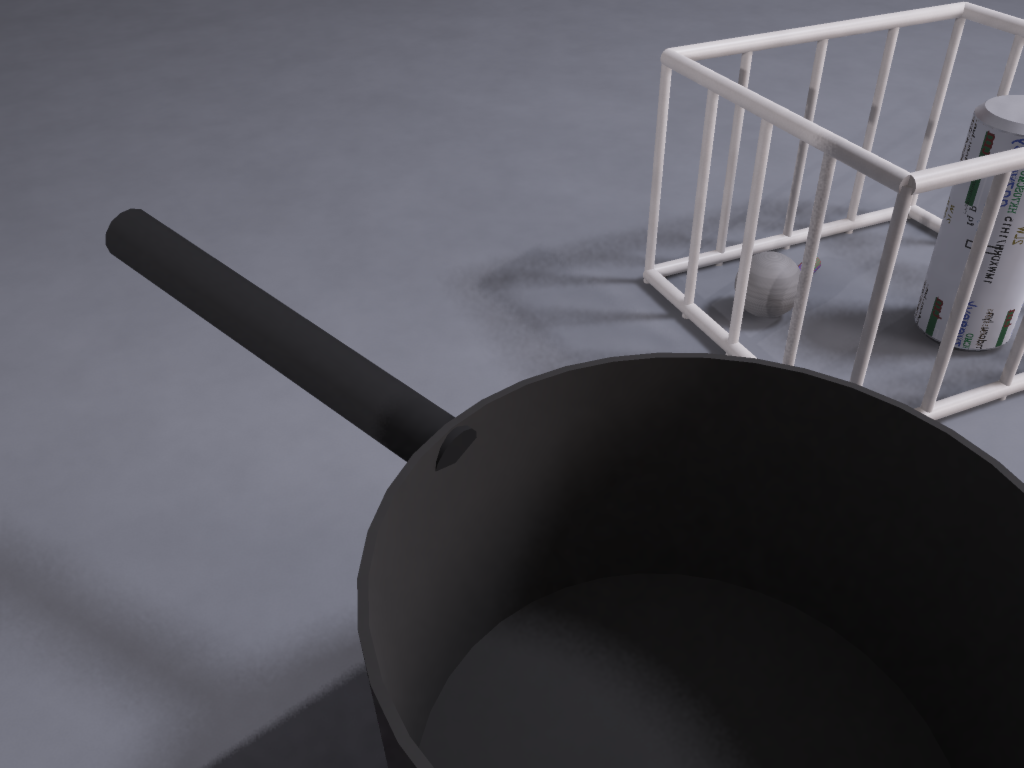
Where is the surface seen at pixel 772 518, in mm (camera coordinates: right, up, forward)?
(102, -53, 361)

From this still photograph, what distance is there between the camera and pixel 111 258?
63.4 centimetres

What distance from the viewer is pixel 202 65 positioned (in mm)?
970

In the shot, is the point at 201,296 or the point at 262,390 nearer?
the point at 201,296

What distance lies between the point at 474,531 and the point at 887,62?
43.1cm

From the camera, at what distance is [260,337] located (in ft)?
1.076

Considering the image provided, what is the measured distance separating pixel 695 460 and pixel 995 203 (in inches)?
7.17

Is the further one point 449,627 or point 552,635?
point 552,635

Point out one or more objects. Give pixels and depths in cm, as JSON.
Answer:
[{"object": "can", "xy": [958, 234], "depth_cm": 49.7}]

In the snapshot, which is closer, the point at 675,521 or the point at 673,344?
the point at 675,521

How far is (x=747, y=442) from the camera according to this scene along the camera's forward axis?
0.346 metres

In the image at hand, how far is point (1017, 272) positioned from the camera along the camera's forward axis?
19.45 inches

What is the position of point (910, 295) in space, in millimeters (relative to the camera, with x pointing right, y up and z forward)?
(252, 56, 580)

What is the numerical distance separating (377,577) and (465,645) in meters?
0.109

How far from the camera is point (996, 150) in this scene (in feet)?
1.519

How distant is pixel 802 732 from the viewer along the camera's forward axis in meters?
0.333

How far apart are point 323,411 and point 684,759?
0.262m

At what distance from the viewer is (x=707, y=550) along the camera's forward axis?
0.382 metres
